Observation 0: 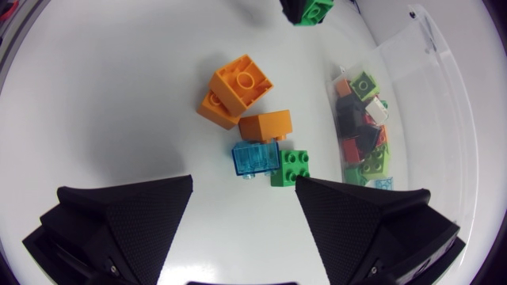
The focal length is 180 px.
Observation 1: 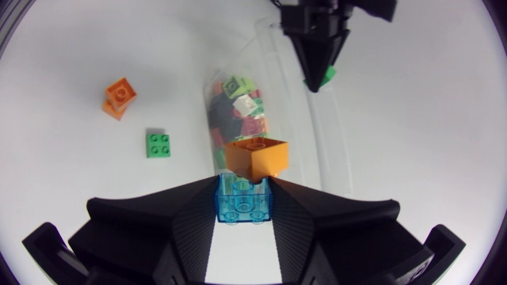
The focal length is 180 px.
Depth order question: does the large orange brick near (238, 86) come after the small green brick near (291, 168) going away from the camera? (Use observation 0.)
no

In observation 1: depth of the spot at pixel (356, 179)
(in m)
0.50m

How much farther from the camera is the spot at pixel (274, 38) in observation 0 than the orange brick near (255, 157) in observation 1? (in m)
0.11m

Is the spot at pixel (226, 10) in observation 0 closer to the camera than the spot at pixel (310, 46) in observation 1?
no

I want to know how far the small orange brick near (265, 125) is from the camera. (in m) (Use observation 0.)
0.13m

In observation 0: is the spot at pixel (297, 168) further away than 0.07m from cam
yes

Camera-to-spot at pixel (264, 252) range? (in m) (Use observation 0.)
0.14m

